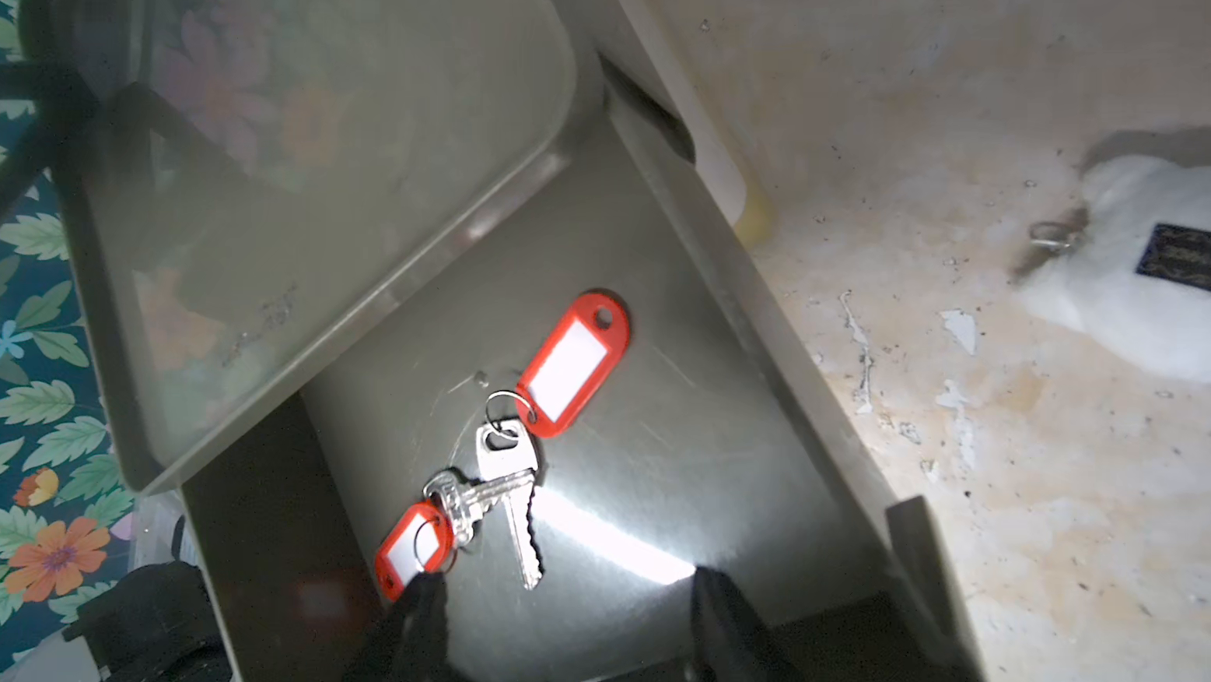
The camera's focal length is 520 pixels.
**How broad is the red key tag at pixel (584, 349), in m? Reply in plain English.**
That'd be about 0.021 m.

**How far do you reckon the white plush toy at pixel (1160, 317) is from the red key tag at pixel (584, 349), in m? Reply in plain English.**
Around 0.198 m, point to point.

**Distance of the red key tag at pixel (584, 349) from the lens, in m? Reply in plain English.**
Depth: 0.158 m.

**How long would the red key tag at pixel (584, 349) be if I held it up to a ruler, in m? Reply in plain English.**
Estimated 0.049 m.

